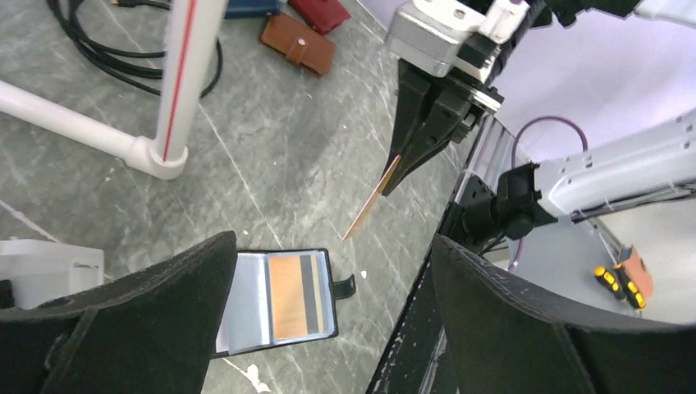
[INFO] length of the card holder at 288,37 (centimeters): 10.4
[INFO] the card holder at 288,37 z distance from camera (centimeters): 50.5
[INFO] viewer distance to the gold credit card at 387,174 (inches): 12.5
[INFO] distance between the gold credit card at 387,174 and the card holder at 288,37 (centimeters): 30.7
